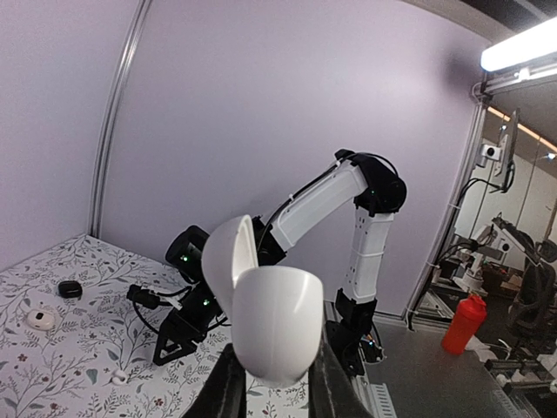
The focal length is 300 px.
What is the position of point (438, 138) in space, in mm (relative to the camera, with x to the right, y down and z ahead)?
(447, -185, 722)

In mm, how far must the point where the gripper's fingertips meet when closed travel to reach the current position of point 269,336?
33

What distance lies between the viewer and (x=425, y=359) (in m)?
0.625

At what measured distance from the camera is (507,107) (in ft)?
1.996

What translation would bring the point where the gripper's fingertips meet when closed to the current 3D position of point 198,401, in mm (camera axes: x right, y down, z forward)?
(-19, -3, -33)

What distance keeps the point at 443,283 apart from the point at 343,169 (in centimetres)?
109.5

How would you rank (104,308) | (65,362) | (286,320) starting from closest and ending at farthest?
(286,320) → (65,362) → (104,308)

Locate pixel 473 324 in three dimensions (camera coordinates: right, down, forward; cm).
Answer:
(53.5, 32.2, 63.6)

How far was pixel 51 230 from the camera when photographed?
0.632 m

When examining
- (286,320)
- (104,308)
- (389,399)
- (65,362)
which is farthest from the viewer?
(104,308)

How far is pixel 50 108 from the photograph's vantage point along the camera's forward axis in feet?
1.714

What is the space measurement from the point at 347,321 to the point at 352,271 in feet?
0.375

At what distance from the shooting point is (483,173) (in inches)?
28.29

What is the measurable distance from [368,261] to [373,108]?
16.26 inches

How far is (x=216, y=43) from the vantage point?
0.717m

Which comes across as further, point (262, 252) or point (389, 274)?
point (389, 274)

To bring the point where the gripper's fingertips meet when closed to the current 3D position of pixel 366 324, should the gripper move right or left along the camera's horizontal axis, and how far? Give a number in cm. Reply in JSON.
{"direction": "right", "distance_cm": 19.2}

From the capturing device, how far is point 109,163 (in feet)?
2.623

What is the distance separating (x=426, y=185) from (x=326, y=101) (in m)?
0.359

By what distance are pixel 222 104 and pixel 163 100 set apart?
6.93 inches

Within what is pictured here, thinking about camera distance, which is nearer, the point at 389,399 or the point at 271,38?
the point at 389,399

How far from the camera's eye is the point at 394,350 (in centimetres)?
65.0

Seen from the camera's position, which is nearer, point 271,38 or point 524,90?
point 524,90

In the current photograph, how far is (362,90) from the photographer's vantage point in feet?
2.345

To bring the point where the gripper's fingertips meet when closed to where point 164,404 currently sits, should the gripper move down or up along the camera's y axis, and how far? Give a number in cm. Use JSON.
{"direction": "down", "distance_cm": 24.6}

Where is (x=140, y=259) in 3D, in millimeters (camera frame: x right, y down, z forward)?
(-378, 153, 761)

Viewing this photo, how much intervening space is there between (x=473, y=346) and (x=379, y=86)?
2.692 ft
